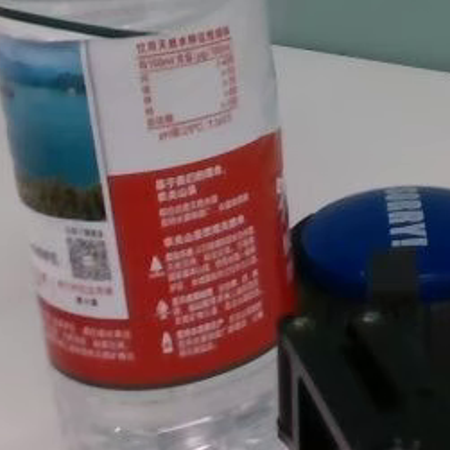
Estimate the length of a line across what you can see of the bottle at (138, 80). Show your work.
Actual span ≈ 6.1 cm
Opposite edges: (0, 94), (271, 67)
Apparent span = √((271 - 0)² + (94 - 67)²) = 272 px
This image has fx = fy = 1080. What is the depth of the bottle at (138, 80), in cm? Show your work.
Depth = focal length · actual span / apparent span = 1080 · 6.1 / 272 = 24.2 cm
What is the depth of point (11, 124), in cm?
24.7
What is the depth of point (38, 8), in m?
0.227
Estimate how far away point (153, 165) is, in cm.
23.6
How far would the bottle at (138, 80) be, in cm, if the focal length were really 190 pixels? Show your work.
Depth = focal length · actual span / apparent span = 190 · 6.1 / 272 = 4.3 cm
